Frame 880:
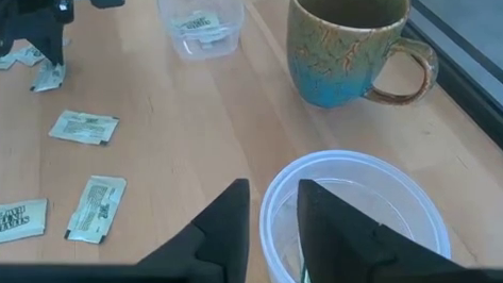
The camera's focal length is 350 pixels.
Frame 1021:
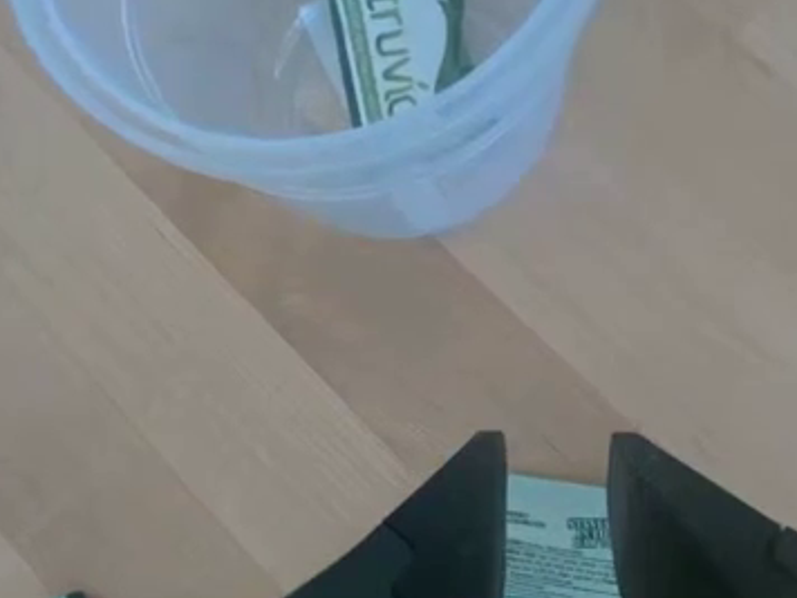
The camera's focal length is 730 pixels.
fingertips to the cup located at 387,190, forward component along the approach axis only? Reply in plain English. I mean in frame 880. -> Along the gripper's pointing direction, the cup located at 387,190 lies ahead of the fingertips by 10.7 cm.
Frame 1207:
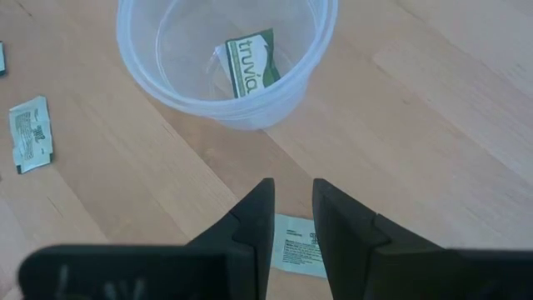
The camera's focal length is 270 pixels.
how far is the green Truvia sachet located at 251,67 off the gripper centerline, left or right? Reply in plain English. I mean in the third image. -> The horizontal offset in the image from the tool tip to the green Truvia sachet located at 251,67 is 2.1 cm left.
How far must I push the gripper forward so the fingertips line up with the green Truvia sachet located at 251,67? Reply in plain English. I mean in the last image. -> The forward distance from the fingertips along the gripper's pointing direction to the green Truvia sachet located at 251,67 is 12.0 cm.
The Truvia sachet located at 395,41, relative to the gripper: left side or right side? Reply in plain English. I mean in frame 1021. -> The Truvia sachet located at 395,41 is positioned to the gripper's left.
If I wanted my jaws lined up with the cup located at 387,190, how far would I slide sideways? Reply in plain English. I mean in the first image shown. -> Seen from the wrist camera, the cup located at 387,190 is offset from the fingertips by 8.9 cm right.
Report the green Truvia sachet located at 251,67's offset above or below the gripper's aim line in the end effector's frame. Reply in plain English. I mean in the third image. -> In the eye-in-hand camera, the up/down gap between the gripper's aim and the green Truvia sachet located at 251,67 is 4.2 cm up.
